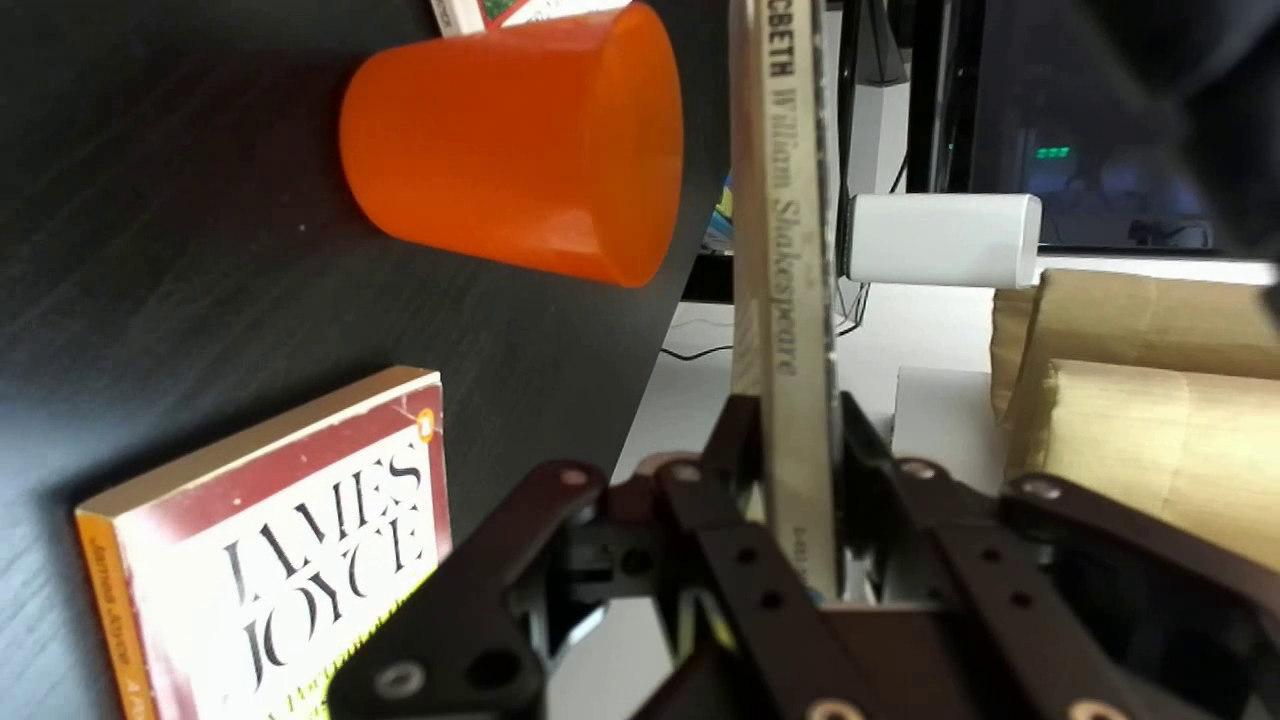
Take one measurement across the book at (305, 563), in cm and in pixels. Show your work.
Actual size ≈ 10.4 cm
Edge pixels: (108, 648), (446, 504)
Apparent size = sqrt((446 - 108)^2 + (648 - 504)^2) = 367 px
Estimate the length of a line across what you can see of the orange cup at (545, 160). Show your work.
Actual size ≈ 9.8 cm
Edge pixels: (355, 197), (682, 135)
Apparent size = sqrt((682 - 355)^2 + (197 - 135)^2) = 333 px
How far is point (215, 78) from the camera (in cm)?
17.1
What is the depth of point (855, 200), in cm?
84.5
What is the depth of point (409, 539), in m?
0.24
